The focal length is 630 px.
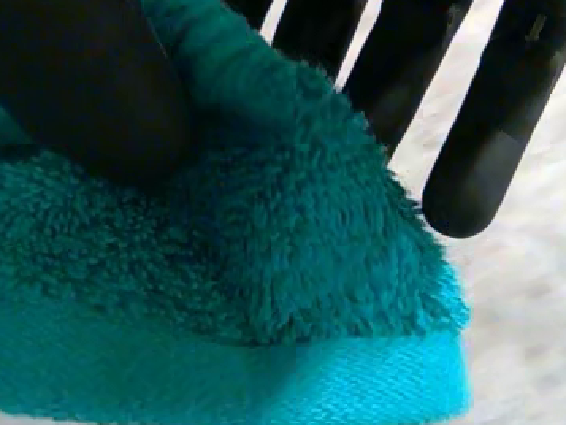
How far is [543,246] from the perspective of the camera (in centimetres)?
56.7

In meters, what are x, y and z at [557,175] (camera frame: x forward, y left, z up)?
(0.583, -0.253, 0.034)

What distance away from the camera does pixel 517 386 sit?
1.761ft

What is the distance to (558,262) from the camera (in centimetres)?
56.5

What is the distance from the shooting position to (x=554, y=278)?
1.841ft

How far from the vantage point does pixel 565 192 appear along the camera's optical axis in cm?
58.0

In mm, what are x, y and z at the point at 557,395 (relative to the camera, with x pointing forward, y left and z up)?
(538, -235, -157)

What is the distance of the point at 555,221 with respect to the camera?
0.573 m

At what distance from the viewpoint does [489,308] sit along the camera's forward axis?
1.801 feet

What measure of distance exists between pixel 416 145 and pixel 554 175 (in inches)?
5.18

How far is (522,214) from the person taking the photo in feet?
1.876

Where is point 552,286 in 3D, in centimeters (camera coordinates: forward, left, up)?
(55.9, -23.9, -6.5)

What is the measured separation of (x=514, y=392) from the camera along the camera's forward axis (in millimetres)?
535
